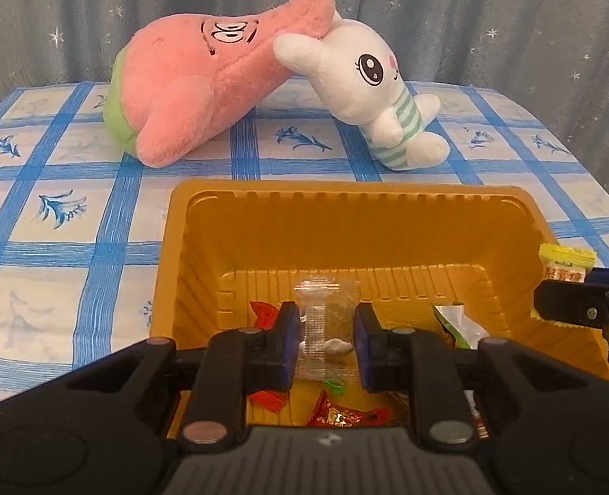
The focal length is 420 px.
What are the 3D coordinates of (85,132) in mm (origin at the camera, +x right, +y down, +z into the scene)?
(-250, -124, 420)

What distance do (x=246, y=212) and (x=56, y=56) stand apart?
464 mm

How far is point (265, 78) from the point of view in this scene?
35.7 centimetres

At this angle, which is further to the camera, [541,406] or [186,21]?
[186,21]

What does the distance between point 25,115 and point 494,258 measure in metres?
0.56

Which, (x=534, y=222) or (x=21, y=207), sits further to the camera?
(x=21, y=207)

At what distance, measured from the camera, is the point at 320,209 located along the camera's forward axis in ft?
0.93

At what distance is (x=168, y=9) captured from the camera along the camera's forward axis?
523 millimetres

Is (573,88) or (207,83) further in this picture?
(573,88)

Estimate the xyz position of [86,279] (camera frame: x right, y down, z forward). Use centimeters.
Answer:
(-16.6, 2.7, 28.9)

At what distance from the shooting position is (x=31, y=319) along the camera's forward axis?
257 mm

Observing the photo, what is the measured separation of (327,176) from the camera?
1.330 feet

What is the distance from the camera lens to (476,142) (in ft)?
1.58

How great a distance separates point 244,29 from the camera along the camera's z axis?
0.35m

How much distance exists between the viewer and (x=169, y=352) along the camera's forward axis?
0.10 m

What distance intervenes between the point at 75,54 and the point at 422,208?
1.770ft

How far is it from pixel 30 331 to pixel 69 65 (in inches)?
17.47
